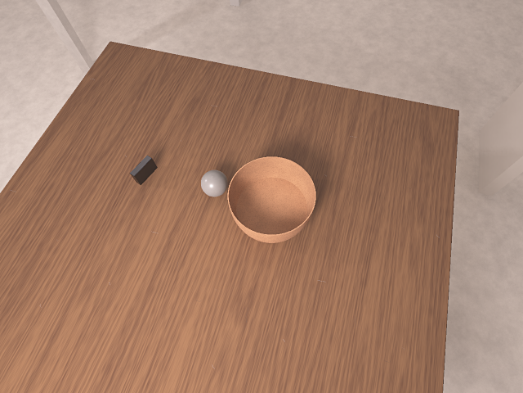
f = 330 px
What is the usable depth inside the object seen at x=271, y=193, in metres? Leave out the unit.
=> 0.071
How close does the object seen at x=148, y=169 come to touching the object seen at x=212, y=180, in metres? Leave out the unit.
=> 0.130
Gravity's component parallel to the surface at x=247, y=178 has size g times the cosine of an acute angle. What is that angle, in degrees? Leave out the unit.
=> 11
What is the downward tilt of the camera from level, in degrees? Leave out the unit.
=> 63
